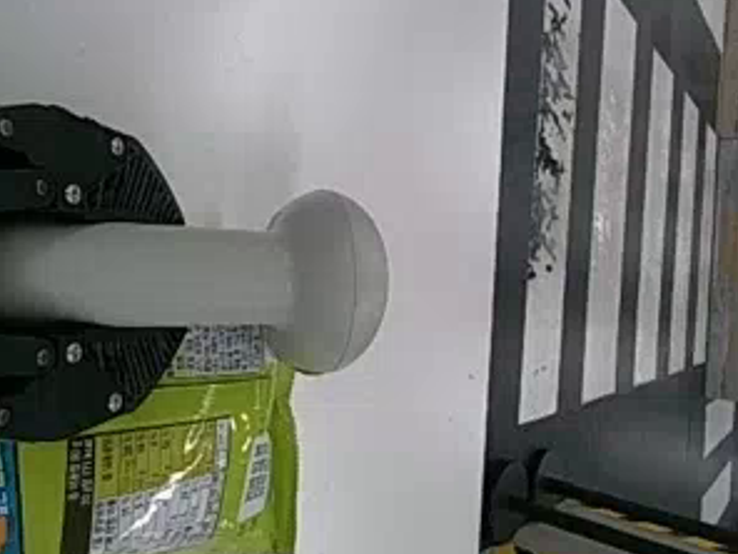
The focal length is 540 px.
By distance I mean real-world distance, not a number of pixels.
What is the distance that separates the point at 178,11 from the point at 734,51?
21.996 feet

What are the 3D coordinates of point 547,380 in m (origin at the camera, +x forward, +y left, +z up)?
(2.530, -0.821, -0.478)

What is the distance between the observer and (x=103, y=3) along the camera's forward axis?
240 millimetres

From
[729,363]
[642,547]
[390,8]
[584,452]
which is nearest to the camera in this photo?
[390,8]

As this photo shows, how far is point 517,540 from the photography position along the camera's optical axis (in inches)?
88.40

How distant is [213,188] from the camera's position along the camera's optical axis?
11.30 inches

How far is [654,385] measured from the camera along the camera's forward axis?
400.7 cm

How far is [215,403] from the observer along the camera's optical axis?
0.716ft

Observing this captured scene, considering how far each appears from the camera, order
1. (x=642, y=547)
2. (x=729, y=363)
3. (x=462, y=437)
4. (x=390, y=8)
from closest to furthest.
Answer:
(x=390, y=8) < (x=462, y=437) < (x=642, y=547) < (x=729, y=363)

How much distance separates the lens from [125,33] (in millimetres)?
248

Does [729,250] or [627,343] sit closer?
[627,343]

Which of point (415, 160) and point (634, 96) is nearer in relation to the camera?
point (415, 160)

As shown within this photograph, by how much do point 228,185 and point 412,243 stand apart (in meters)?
0.171

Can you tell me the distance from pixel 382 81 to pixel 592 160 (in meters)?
2.733

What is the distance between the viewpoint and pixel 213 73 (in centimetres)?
28.4

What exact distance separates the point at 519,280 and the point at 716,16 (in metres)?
4.573

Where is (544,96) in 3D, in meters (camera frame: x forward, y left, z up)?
(2.370, -0.766, 0.790)

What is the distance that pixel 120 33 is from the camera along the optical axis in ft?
0.807

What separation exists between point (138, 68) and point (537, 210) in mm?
2266

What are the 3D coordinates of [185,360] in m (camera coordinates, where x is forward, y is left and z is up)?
(0.211, 0.072, -0.033)

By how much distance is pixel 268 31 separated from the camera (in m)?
0.310

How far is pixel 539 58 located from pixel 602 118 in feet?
2.663

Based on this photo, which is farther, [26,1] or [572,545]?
[572,545]
